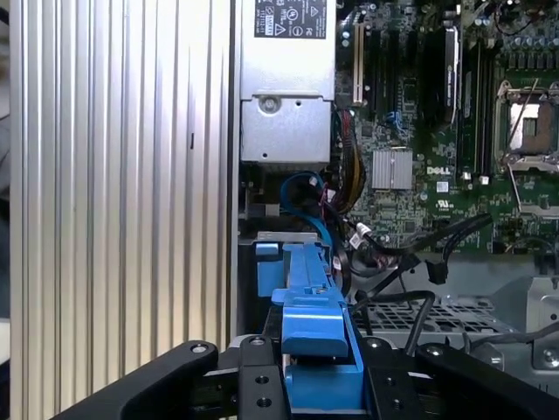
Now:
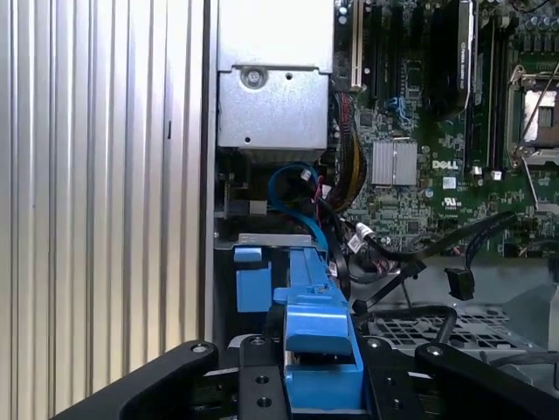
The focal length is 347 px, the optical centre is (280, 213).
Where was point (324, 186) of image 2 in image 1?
[329, 191]
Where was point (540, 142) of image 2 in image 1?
[525, 149]
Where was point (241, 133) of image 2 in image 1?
[259, 150]
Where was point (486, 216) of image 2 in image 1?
[476, 216]
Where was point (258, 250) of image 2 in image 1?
[275, 245]
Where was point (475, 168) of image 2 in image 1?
[465, 174]
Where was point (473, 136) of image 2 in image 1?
[463, 145]
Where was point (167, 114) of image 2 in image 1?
[190, 127]
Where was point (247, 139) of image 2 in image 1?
[264, 155]
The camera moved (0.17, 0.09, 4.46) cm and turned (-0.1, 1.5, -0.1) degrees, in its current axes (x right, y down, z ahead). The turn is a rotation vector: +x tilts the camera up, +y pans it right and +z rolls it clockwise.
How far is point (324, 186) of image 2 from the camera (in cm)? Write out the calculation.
Match in image 1: (329, 191)
Lens distortion: small
Corrected for the turn = (329, 191) rotated by (0.1, -1.5, 0.1) degrees = (320, 191)
Disparity in y = 191 − 186 = 5 px, too small to triangulate
Depth ≈ 30.4 cm
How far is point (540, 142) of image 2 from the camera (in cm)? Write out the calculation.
Match in image 1: (525, 149)
Lens distortion: small
Corrected for the turn = (525, 149) rotated by (0.1, -1.5, 0.1) degrees = (512, 150)
Disparity in x = 512 − 540 = -28 px
Pixels from centre = 512 − 280 = 232 px
Depth = (focal length × move right − pixels from centre × move ahead) / disparity = (347 × 0.17 − 232 × 4.46) / (-28) = (58.99 − 1034.72) / (-28) = -975.73 / (-28) = 34.8 cm
